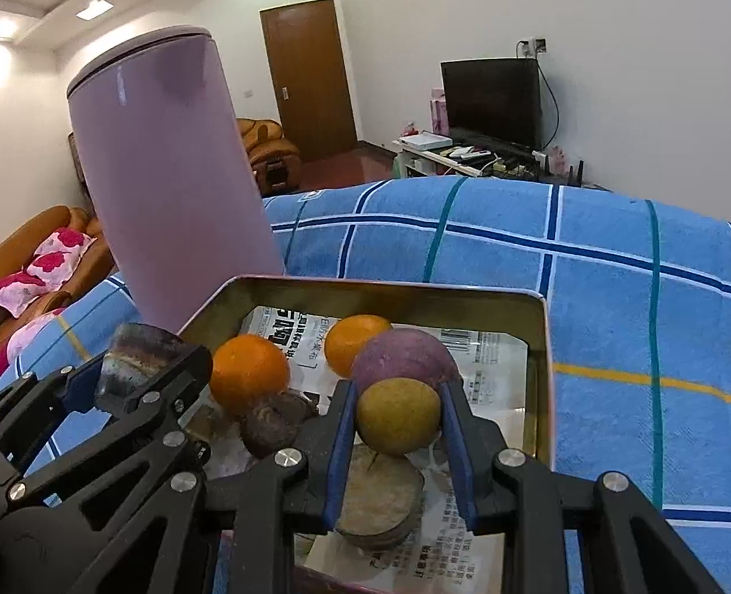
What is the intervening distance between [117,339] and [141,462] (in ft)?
0.244

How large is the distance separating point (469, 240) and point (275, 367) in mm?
152

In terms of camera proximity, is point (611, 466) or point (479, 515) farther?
point (611, 466)

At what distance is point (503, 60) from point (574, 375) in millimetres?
1696

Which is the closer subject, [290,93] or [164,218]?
[164,218]

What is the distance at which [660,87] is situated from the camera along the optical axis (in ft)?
2.395

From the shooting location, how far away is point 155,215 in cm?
19.3

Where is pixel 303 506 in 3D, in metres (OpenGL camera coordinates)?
(-0.014, -0.045, -0.065)

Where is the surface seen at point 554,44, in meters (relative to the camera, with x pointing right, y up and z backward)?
(0.811, 1.137, -1.095)

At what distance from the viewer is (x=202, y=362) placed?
0.141 m

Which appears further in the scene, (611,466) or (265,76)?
(265,76)

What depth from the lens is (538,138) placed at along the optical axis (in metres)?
1.341

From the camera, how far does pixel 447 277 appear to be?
0.229 meters

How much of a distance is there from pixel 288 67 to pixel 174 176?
4.199m

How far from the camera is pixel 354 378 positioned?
0.148 metres

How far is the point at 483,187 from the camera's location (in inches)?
10.02

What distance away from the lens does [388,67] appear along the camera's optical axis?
271.2 centimetres

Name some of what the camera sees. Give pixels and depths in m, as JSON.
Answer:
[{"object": "cut brown slice", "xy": [380, 495], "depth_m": 0.108}, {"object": "purple round fruit", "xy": [403, 358], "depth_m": 0.140}, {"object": "yellow-green round fruit", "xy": [399, 415], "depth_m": 0.105}, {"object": "tall pink jug", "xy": [169, 181], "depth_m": 0.188}, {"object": "metal tin tray", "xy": [380, 291], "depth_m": 0.201}]
